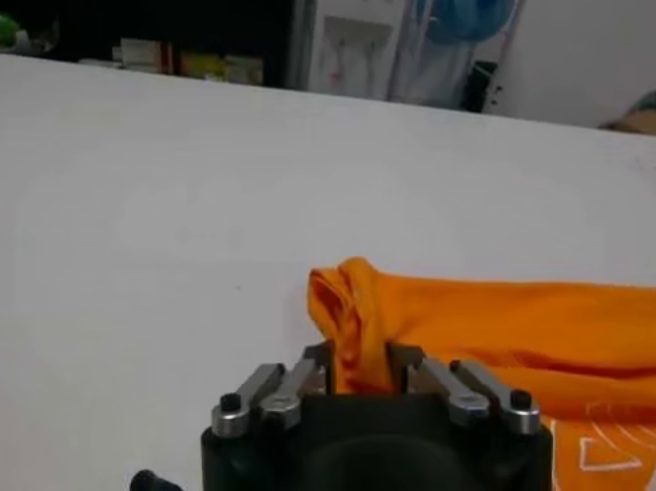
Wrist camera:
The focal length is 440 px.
Question: distance from camera to the spot at (573, 79)? Measure in centimeters. Leave out the unit.
Answer: 202.0

Question: Quick one: depth of the spot at (469, 340)? Measure in centimeters. Leave out the unit.
Answer: 26.3

Question: Compute the norm of the vector from the spot at (230, 36) to the spot at (573, 79). Measure in centimeters. Leave out the unit.
Answer: 154.8

Question: I'd like to know how much farther the spot at (230, 36) is than the spot at (182, 235) from where the camera is. Measure in centimeters. Leave out the unit.
Answer: 140.2

